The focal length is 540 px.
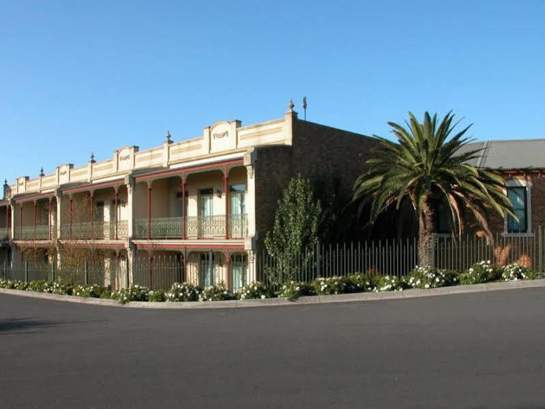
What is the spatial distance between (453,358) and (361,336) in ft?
6.93

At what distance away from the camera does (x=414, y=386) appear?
6082 mm

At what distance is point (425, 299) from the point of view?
13.7 meters

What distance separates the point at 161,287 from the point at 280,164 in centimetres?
789

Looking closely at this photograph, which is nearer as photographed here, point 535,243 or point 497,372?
point 497,372

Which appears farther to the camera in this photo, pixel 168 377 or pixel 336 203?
pixel 336 203

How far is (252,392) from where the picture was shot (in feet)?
20.0

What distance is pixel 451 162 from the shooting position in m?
18.1

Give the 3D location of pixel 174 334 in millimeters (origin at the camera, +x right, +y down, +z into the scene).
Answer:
(-1860, 2484, 10359)

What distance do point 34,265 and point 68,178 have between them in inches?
251

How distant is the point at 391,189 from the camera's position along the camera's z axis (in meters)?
17.5

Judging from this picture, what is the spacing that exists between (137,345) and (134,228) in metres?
15.2

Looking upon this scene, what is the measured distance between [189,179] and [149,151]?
10.8 feet

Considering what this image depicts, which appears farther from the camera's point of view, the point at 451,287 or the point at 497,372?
the point at 451,287

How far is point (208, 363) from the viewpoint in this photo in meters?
7.63

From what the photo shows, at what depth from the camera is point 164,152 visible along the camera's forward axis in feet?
81.0

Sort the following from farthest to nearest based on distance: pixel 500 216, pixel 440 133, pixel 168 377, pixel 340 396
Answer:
pixel 500 216 → pixel 440 133 → pixel 168 377 → pixel 340 396

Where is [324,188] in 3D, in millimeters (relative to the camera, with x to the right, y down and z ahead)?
(1883, -570, 19734)

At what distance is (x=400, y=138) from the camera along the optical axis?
18547mm

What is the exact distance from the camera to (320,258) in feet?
57.9

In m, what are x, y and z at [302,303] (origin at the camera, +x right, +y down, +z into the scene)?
(0.81, 2.66, 14.59)

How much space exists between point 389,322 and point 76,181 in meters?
25.3

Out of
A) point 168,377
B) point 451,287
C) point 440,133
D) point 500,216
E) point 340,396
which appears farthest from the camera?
point 500,216
